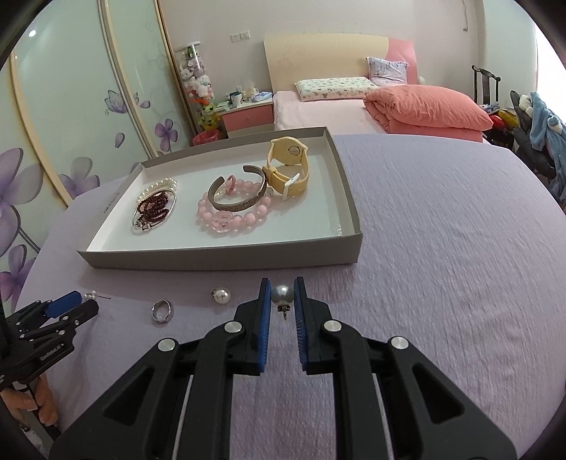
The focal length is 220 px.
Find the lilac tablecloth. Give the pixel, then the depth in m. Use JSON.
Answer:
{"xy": [442, 265], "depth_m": 0.149}

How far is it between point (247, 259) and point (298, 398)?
10.6cm

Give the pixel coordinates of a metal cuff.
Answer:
[237,198]

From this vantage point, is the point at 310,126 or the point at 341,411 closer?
the point at 341,411

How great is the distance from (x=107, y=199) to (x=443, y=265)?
1.770 ft

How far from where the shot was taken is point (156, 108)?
132.4 cm

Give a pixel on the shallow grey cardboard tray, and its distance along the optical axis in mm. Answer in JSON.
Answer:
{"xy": [219, 257], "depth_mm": 162}

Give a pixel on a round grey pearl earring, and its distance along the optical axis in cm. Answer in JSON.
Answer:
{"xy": [282, 295], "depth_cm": 11.4}

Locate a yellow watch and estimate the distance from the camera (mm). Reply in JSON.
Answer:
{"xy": [288, 166], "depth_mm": 275}

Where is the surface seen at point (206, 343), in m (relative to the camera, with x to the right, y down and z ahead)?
(-0.025, 0.038, 0.063)

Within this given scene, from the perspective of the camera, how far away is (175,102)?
1.602 m

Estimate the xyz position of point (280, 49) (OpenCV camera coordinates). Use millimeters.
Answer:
(-22, -1593, 1443)

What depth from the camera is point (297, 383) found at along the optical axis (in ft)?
0.371

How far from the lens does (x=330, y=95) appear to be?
4.584ft

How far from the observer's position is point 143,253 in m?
0.165

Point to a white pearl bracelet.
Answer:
(157, 187)

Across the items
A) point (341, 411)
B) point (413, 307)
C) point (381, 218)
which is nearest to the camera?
point (341, 411)

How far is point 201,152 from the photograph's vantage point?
0.315 metres

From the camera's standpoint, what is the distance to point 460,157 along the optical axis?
0.835ft

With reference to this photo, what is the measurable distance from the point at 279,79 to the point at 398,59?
3.944ft

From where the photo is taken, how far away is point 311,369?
6.0 centimetres

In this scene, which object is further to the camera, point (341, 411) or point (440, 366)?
point (440, 366)
